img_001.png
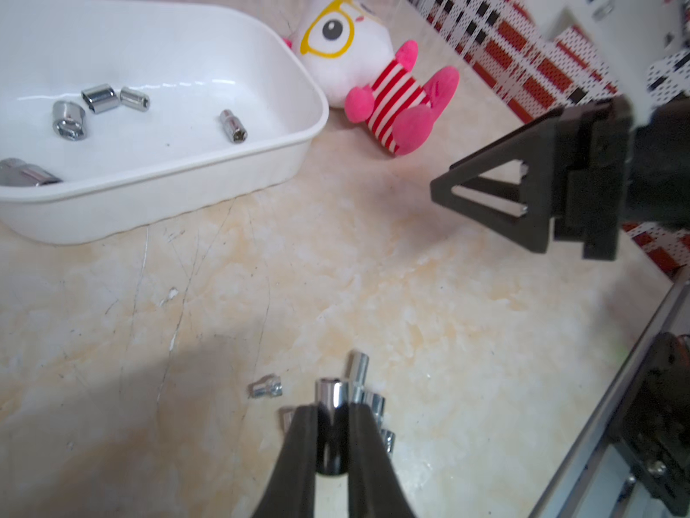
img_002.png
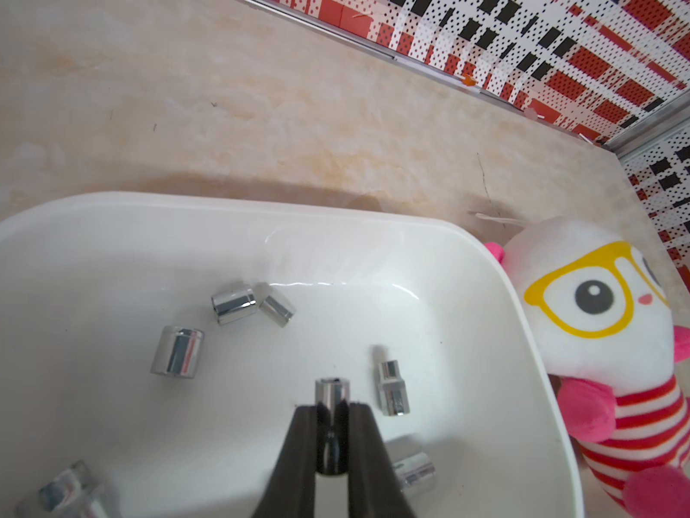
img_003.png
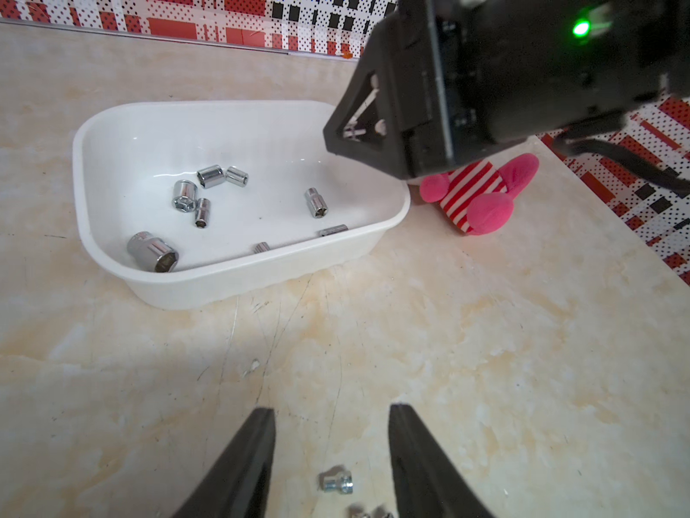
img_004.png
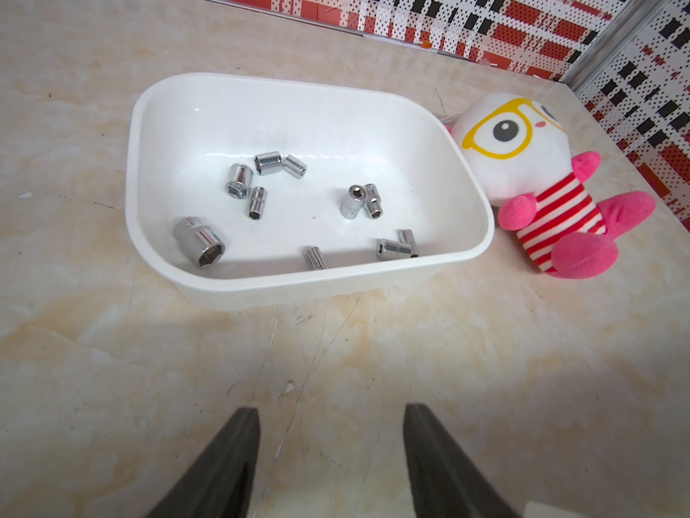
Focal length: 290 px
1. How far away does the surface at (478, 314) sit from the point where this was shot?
around 26.9 cm
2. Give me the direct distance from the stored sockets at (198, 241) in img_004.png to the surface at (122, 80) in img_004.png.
around 20.4 cm
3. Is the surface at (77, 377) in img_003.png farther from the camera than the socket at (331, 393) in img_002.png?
yes
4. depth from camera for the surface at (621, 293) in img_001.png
around 40.1 cm
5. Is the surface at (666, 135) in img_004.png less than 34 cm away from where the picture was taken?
no
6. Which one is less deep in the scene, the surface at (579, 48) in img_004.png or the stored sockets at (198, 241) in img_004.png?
the stored sockets at (198, 241) in img_004.png
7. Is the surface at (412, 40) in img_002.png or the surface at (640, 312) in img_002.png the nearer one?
the surface at (640, 312) in img_002.png
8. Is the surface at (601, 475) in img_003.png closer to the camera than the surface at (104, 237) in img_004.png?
no
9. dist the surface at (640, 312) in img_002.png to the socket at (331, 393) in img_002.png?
around 21.4 cm
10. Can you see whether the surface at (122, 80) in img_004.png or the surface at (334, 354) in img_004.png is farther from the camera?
the surface at (122, 80) in img_004.png
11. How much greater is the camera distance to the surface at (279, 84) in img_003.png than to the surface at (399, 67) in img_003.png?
around 30.4 cm
